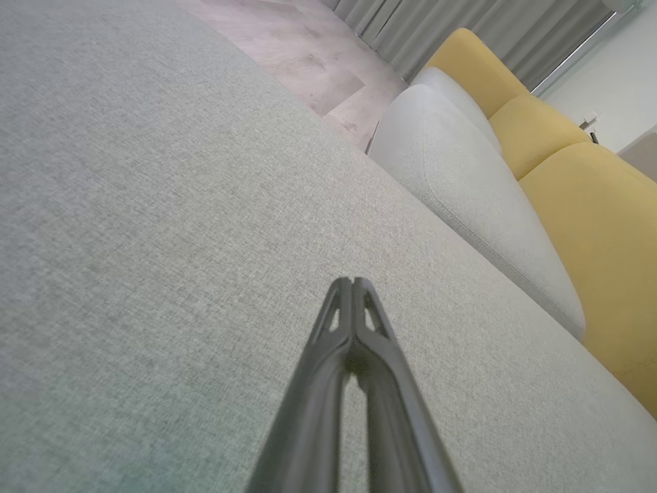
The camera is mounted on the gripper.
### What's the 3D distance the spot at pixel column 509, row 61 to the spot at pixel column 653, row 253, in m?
3.03 m.

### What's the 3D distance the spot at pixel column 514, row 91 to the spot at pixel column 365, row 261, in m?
2.80 m.

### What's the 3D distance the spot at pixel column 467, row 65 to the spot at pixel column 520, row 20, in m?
1.00 m.

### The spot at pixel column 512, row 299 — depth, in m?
0.36 m.

